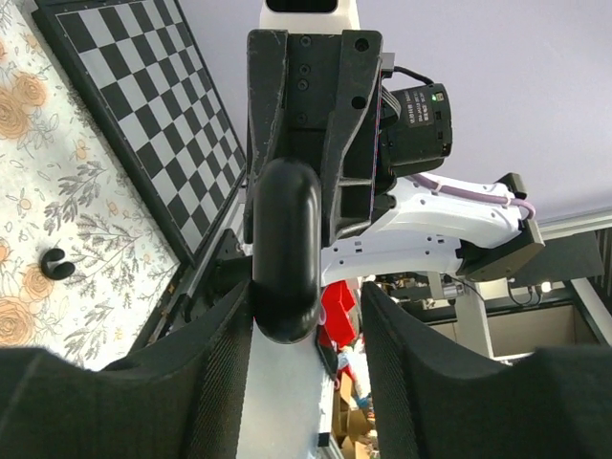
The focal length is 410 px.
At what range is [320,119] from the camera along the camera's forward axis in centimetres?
22.7

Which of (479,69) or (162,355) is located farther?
(479,69)

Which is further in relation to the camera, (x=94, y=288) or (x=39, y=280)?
(x=94, y=288)

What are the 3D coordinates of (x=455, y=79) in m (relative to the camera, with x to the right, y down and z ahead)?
(0.260, -0.260, 0.707)

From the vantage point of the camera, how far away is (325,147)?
0.615 feet

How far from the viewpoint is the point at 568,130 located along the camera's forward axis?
0.737 meters

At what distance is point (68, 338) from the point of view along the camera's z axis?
1.149 feet

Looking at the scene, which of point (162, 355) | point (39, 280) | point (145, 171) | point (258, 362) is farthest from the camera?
point (258, 362)

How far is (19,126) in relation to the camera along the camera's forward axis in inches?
13.81

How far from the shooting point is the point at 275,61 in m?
0.211

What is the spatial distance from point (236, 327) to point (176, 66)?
0.571 m

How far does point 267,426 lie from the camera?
2.125 ft

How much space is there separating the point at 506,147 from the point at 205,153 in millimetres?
553

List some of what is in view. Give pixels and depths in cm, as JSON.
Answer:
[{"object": "case", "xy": [286, 249], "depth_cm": 13.4}]

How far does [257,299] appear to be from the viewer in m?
0.137

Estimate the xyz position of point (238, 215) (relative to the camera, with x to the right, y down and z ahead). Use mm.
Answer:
(-115, -23, 705)

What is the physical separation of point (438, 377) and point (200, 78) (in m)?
0.681

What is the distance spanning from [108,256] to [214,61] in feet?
1.407
